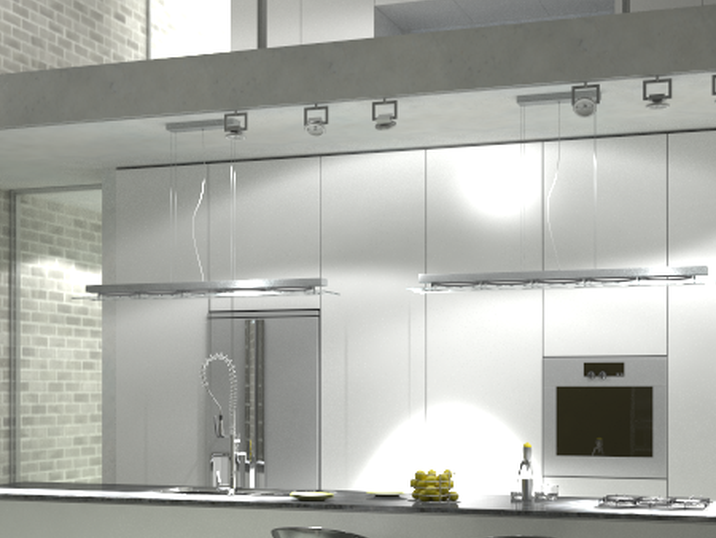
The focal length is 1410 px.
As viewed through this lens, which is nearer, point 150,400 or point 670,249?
point 670,249

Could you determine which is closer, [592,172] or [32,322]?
[592,172]

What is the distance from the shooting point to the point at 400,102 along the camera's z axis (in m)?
7.39

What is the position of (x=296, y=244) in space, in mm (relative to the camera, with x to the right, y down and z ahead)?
(-387, -153, 8896)

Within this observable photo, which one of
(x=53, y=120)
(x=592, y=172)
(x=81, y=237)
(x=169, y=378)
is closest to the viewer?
(x=53, y=120)

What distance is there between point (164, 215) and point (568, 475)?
3062 millimetres

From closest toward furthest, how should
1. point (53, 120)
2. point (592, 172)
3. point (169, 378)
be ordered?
point (53, 120), point (592, 172), point (169, 378)

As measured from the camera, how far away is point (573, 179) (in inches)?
332

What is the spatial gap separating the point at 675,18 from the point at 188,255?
358 centimetres

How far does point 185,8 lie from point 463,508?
7218 mm

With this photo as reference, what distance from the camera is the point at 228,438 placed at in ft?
29.1

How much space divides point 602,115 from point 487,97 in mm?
831

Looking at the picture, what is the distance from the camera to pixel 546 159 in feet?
27.8

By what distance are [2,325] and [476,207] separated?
3.70m

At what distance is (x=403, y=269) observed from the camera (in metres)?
8.68

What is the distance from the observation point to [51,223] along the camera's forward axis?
10161mm

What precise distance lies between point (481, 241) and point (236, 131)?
1843mm

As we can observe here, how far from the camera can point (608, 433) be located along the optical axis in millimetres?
8235

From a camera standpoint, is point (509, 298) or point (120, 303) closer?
point (509, 298)

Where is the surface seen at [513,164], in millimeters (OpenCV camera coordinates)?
(907, -607, 8532)

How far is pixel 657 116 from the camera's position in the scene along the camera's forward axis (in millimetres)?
7891

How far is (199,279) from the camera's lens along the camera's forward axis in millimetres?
9076

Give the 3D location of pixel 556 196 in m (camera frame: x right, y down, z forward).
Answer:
(1.15, -0.41, 8.44)
